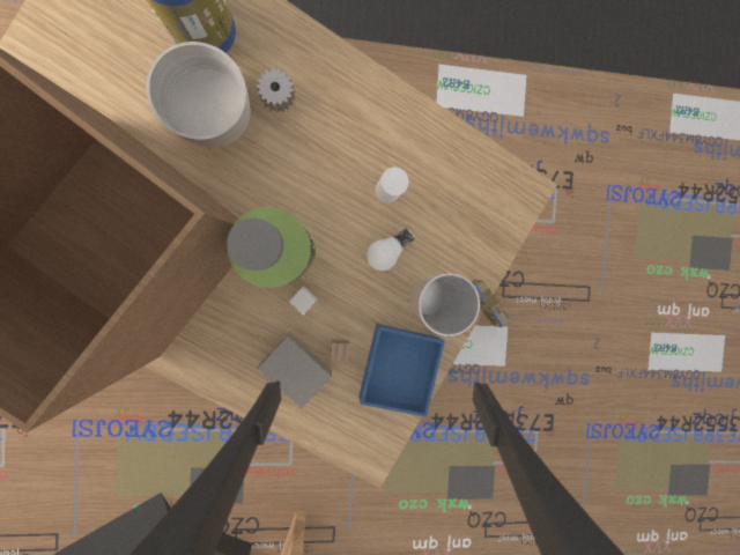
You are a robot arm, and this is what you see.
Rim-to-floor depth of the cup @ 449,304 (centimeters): 6.8
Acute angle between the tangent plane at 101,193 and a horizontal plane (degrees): 0
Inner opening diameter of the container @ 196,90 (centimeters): 7.8
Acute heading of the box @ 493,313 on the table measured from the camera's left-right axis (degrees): 54
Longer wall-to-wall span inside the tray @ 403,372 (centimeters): 7.4
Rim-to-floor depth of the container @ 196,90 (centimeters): 3.2
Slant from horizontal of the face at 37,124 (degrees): 90
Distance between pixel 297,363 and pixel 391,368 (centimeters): 9.9
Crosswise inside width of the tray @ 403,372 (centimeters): 6.4
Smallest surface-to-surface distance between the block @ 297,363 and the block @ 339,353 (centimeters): 1.0
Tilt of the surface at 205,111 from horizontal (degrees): 0
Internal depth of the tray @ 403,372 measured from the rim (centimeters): 1.7
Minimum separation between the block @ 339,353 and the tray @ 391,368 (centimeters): 2.1
